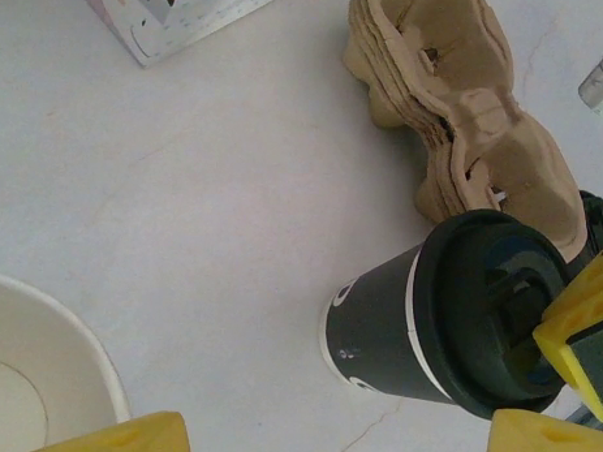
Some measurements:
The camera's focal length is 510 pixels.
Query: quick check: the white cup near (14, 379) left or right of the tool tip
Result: left
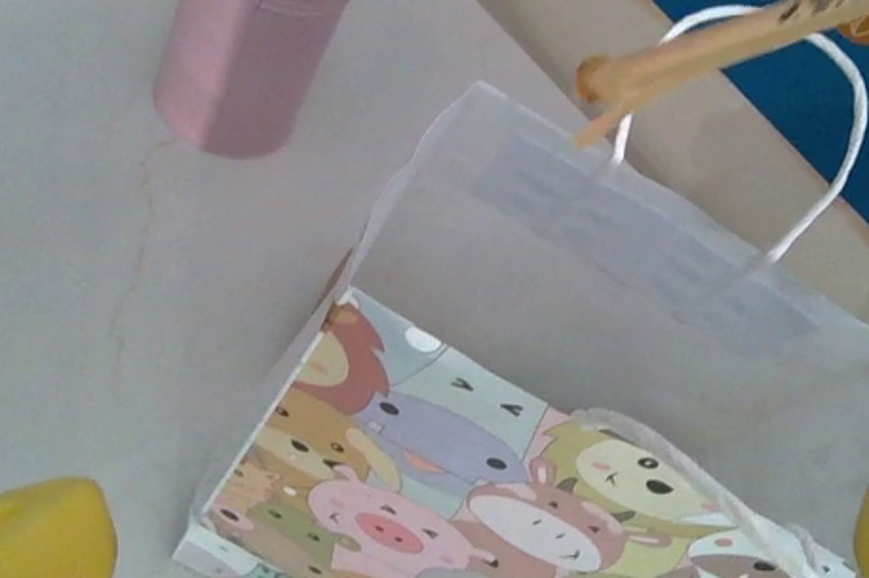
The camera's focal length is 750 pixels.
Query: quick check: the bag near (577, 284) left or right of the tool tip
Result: right
